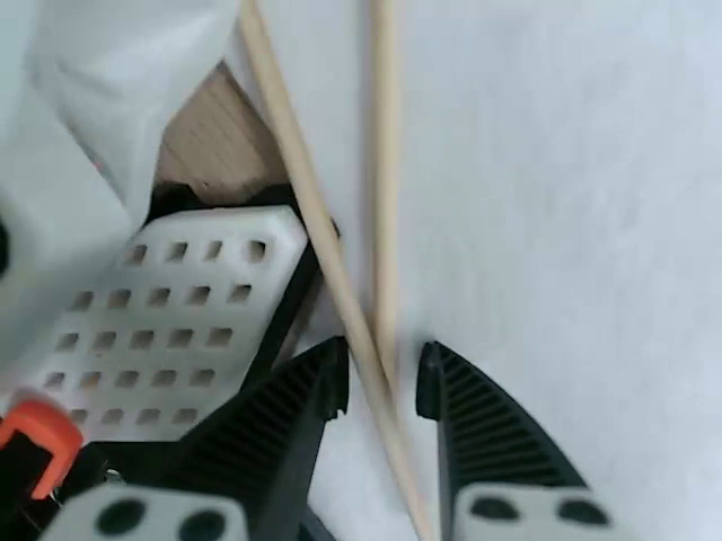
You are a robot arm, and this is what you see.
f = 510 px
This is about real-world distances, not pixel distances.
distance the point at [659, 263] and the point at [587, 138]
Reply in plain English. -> The distance is about 38 millimeters.
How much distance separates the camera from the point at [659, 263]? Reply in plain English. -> 132 millimeters from the camera.
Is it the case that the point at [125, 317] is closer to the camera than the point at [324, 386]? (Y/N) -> N.
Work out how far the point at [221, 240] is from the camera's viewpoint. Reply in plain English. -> Roughly 142 millimeters.
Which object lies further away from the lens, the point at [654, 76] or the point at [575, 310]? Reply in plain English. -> The point at [575, 310] is further.
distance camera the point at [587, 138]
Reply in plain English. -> Roughly 124 millimeters from the viewpoint.
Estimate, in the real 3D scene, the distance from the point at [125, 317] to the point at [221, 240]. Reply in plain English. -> Just about 38 millimeters.
